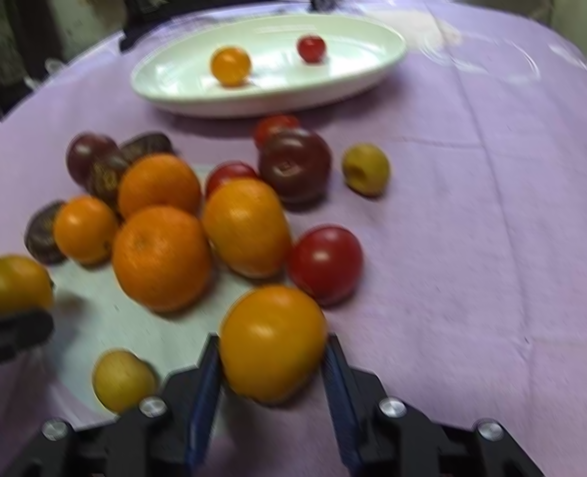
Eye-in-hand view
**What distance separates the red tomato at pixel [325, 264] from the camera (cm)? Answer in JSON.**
{"result_cm": 12.5}

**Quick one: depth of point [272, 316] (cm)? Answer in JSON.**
{"result_cm": 10.3}

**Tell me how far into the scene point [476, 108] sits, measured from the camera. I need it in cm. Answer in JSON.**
{"result_cm": 22.9}

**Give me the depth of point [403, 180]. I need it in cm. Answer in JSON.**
{"result_cm": 18.5}

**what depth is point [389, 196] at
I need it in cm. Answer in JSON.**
{"result_cm": 17.8}

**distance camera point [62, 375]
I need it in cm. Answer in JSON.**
{"result_cm": 12.4}

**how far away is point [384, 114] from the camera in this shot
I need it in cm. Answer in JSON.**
{"result_cm": 23.1}

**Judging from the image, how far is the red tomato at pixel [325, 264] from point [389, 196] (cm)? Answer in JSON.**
{"result_cm": 7.4}

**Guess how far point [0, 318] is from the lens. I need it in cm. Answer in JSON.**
{"result_cm": 9.5}

